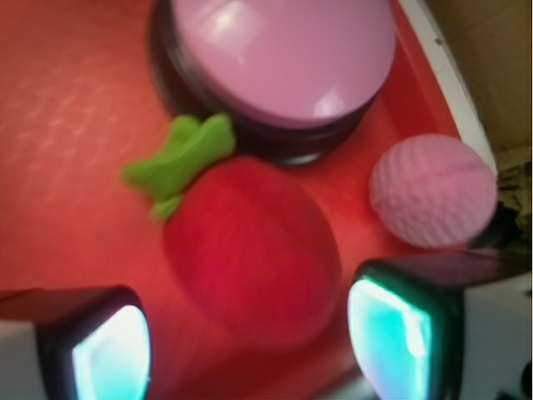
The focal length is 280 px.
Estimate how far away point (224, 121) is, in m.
0.07
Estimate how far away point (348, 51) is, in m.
0.08
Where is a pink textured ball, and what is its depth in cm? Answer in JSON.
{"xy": [433, 192], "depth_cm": 8.3}
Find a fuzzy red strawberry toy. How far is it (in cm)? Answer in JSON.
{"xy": [251, 251], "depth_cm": 6.4}
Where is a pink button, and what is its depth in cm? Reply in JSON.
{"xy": [283, 54], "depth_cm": 7.7}
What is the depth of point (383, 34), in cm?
8.5
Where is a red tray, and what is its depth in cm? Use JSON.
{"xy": [76, 125], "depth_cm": 9.2}
